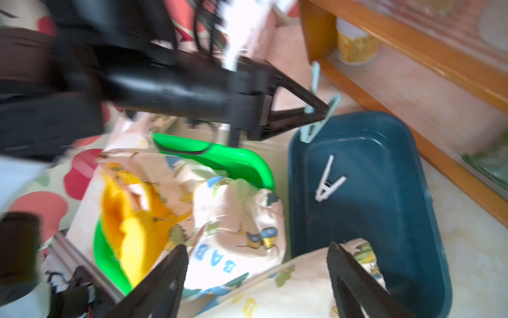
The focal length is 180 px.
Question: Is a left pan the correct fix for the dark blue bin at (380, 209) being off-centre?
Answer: no

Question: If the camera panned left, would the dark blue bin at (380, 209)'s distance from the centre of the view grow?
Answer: yes

